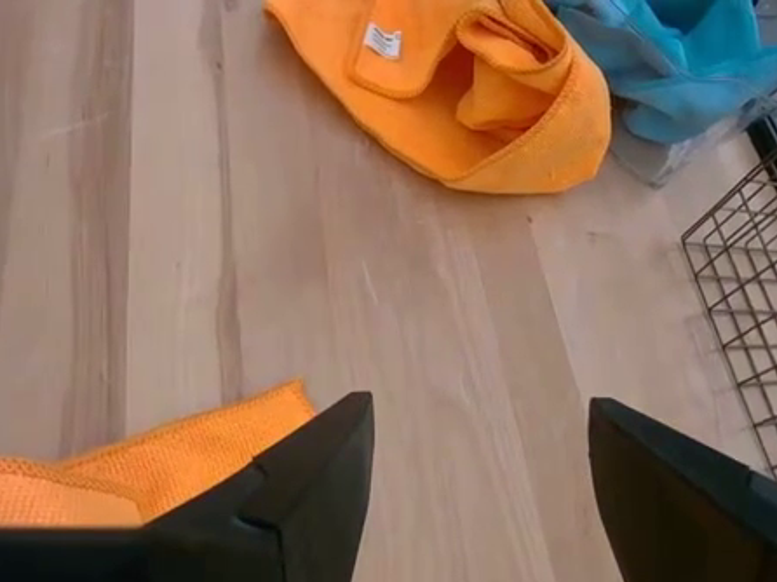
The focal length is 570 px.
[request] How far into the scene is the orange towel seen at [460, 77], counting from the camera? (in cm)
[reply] 36.2
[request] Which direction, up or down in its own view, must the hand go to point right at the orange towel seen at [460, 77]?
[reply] up
